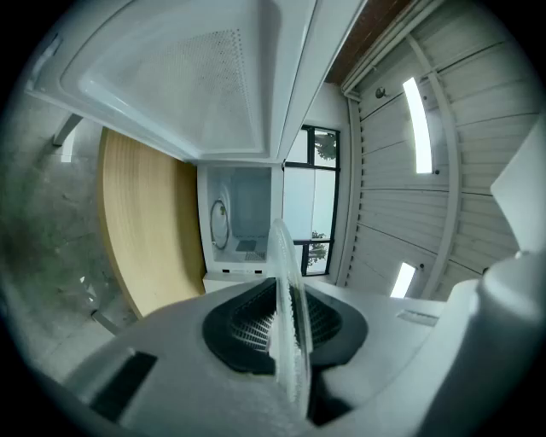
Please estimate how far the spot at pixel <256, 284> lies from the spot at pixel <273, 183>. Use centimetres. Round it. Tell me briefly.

Just about 27 centimeters.

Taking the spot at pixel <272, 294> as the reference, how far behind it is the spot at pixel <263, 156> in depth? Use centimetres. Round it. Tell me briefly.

17 centimeters more distance.

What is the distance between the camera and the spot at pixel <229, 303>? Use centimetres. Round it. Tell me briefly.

Looks like 7 centimeters.

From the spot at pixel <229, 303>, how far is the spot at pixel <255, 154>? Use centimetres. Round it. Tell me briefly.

~27 centimeters

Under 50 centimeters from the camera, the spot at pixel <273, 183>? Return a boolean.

true

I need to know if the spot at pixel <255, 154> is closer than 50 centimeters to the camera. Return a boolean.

true

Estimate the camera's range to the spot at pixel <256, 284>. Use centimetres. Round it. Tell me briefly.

Depth: 9 centimeters.

